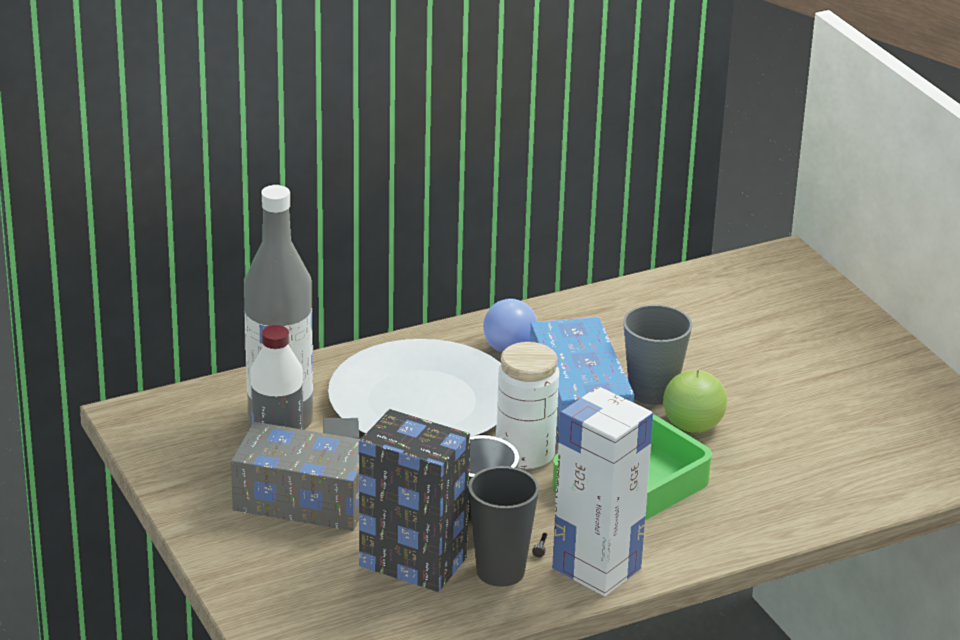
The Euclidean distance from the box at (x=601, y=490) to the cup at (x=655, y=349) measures 0.4 m.
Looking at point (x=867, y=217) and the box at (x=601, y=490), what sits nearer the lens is the box at (x=601, y=490).
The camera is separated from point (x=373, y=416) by 2.9 m.
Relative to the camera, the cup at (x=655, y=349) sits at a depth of 2.8 m.
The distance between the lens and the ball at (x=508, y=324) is 2.9 m.
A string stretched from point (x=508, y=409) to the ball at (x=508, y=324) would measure 0.2 m.
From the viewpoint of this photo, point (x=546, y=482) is 2.8 m away.
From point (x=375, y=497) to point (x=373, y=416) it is 0.3 m.
